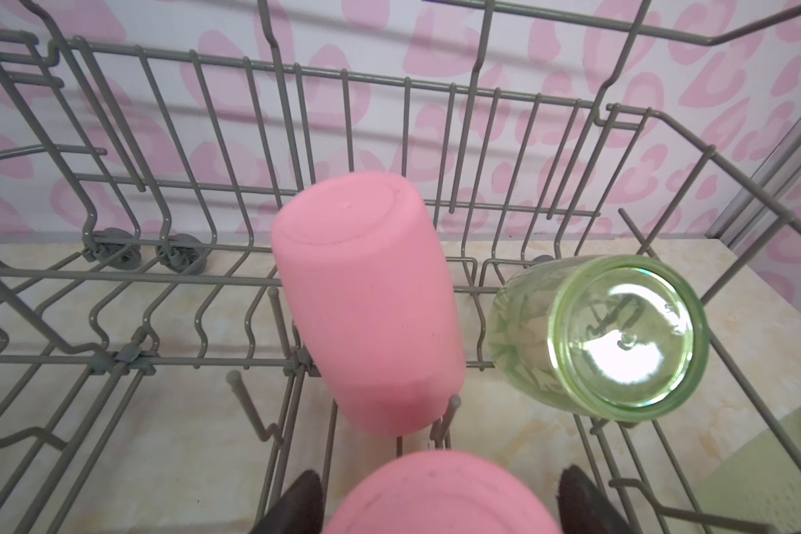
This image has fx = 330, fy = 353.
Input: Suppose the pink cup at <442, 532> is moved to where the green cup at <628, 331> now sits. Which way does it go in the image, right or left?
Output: right
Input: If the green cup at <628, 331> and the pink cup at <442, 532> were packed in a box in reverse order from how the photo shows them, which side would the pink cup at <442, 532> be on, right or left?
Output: right
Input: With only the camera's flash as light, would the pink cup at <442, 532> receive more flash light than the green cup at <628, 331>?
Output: yes
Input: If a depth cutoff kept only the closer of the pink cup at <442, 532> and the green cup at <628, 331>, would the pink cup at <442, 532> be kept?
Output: yes
